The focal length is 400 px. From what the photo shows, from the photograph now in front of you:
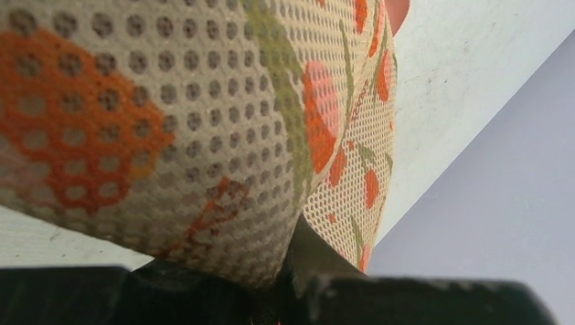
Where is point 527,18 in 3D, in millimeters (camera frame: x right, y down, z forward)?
(286, -171, 469)

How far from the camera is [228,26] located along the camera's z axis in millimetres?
67

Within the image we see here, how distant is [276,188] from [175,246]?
0.024 meters

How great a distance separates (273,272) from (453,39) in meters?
0.354

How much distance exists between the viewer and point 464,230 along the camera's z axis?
70.1 centimetres

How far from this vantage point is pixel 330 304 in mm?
32

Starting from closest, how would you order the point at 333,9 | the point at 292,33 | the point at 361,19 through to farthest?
the point at 292,33 < the point at 333,9 < the point at 361,19

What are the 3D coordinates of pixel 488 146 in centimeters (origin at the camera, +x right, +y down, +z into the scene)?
(36.5, -2.9, 72.2)

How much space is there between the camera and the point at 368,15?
0.557ft

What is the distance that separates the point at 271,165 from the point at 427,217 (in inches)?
27.83

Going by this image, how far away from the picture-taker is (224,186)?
0.070m

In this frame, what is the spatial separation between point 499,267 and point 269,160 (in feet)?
2.326

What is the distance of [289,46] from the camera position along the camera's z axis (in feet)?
0.283

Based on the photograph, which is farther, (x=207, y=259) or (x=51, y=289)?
(x=207, y=259)

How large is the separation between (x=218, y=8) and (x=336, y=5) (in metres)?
0.074

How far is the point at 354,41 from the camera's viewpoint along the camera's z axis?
15.1 cm

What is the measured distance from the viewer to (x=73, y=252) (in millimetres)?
208

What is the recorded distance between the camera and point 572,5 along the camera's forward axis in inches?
22.13

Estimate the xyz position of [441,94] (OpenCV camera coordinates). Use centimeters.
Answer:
(16.7, -7.4, 43.1)

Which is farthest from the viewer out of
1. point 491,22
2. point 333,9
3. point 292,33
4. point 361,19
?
point 491,22

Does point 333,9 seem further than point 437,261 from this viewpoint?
No

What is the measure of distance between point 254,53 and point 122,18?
27mm

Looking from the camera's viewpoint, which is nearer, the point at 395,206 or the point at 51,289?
the point at 51,289
